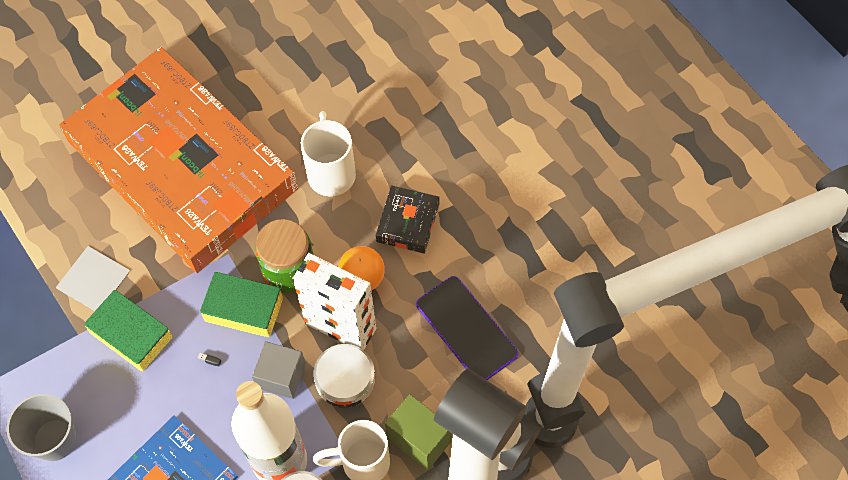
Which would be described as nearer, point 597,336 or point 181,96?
point 597,336

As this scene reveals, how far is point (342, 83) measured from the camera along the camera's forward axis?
197.0cm

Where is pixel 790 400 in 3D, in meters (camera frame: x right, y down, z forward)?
(0.513, 0.225, 1.741)

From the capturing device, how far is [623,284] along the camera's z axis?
4.448 feet

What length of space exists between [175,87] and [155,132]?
0.08 m

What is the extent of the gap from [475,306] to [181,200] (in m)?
0.46

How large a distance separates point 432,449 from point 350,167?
45.1cm

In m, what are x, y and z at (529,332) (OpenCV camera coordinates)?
(0.152, 0.133, 1.789)

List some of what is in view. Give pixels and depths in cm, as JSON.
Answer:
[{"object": "block", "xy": [417, 432], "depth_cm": 165.2}, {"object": "sponge", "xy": [128, 330], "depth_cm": 175.9}]

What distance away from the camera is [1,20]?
202.9 cm

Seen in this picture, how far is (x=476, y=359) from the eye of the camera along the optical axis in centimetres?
176.4

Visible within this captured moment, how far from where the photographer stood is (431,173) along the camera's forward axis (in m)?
1.90

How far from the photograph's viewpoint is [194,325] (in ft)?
5.91

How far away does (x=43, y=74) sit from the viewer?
1984 mm

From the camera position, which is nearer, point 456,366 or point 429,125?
point 456,366

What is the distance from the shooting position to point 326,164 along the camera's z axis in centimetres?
179.5

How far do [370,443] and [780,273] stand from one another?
64.9cm
